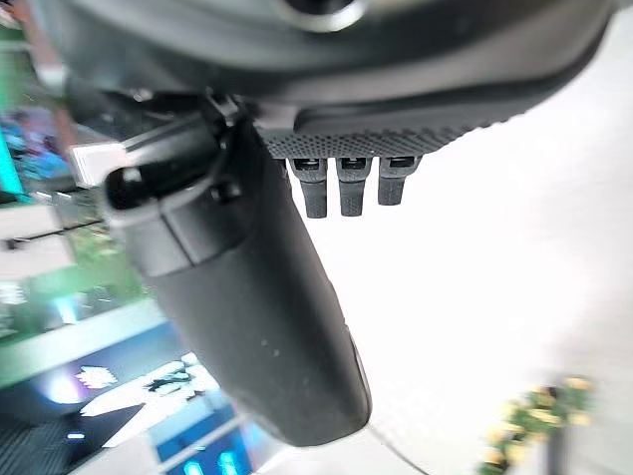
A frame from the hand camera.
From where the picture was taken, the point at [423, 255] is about 79.4 cm away.
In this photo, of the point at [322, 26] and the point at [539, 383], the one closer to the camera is the point at [322, 26].
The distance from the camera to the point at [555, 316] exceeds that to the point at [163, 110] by 53.8 cm.
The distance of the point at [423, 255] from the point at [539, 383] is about 37.3 cm.
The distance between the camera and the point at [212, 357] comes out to 6.6 cm.
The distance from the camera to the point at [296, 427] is 8.1 cm.
